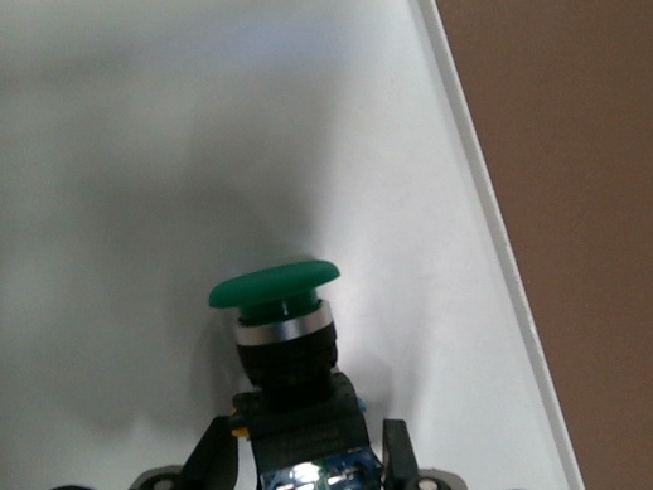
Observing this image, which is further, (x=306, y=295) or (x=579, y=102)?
(x=579, y=102)

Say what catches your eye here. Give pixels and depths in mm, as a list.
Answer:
- small green-capped button (277, 296): 141 mm

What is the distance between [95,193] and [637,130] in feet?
0.730

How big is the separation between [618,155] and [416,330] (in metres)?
0.126

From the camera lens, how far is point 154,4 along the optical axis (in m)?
0.165

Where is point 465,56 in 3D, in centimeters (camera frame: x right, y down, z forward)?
(5.7, -7.7, 19.9)

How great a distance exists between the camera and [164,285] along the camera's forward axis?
163 millimetres

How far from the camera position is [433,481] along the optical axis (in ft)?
0.369

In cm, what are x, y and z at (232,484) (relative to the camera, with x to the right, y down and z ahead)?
(-3.0, 7.6, 15.1)

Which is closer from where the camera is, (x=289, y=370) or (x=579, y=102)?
(x=289, y=370)

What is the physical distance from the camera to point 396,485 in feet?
0.386

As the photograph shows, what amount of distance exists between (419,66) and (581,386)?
149mm

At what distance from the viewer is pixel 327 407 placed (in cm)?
13.9

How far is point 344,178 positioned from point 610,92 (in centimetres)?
13.3

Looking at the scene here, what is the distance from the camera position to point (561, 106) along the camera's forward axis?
0.681 feet

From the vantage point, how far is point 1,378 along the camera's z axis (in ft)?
0.511

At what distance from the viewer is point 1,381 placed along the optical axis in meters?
0.156

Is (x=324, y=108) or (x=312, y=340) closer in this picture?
(x=312, y=340)
